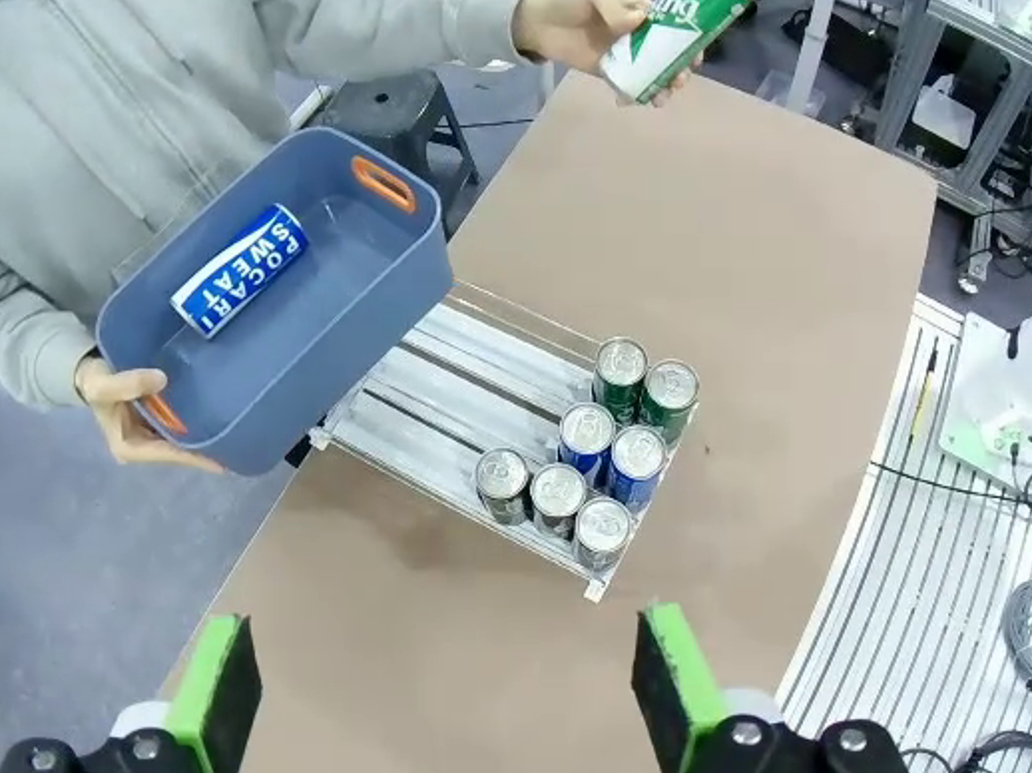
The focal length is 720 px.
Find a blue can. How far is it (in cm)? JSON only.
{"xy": [269, 246], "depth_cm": 69.8}
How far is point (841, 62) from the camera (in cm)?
208.1
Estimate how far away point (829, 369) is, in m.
0.79
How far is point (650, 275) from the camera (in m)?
0.87
